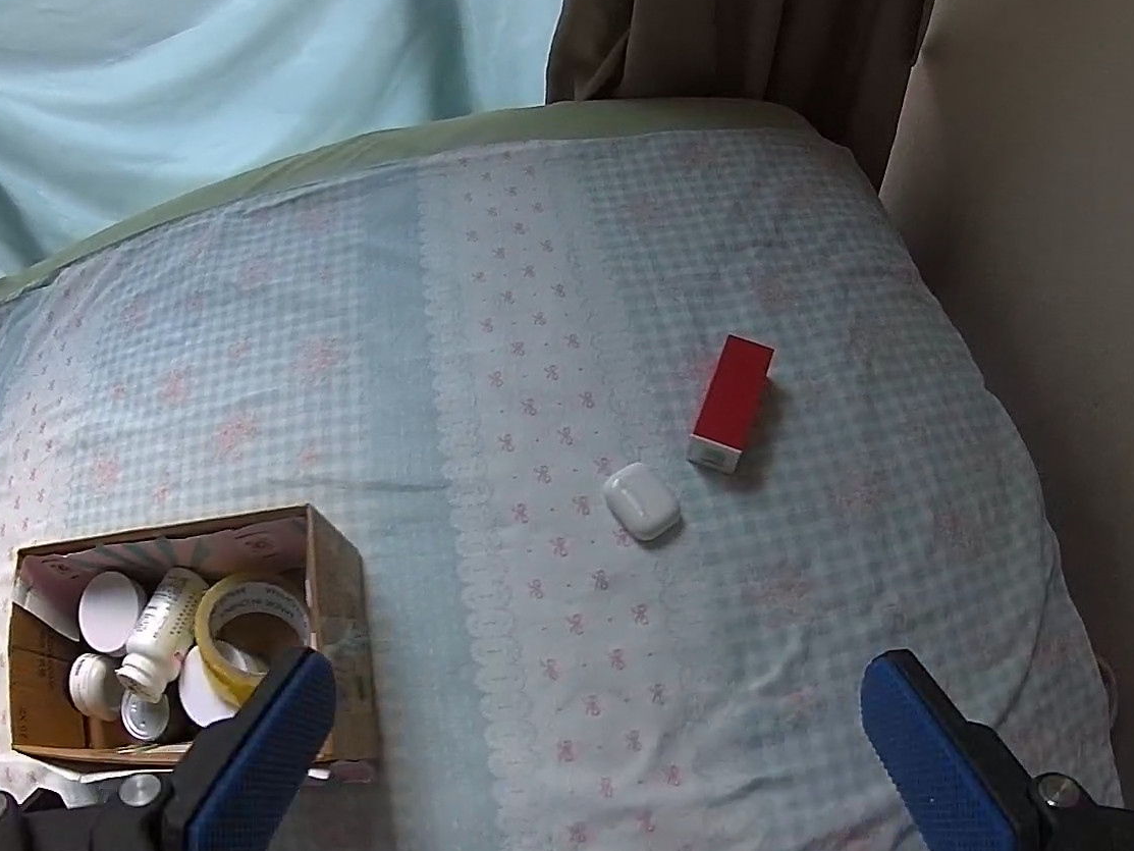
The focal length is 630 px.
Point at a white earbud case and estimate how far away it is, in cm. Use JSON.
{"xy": [643, 500], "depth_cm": 47.4}
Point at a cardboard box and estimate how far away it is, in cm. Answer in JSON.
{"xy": [342, 586], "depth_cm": 41.2}
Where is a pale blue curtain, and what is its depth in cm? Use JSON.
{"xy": [185, 16], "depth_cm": 57.9}
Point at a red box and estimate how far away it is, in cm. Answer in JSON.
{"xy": [732, 402], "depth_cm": 48.2}
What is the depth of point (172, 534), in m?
0.38
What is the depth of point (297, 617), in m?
0.43
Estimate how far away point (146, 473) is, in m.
0.50
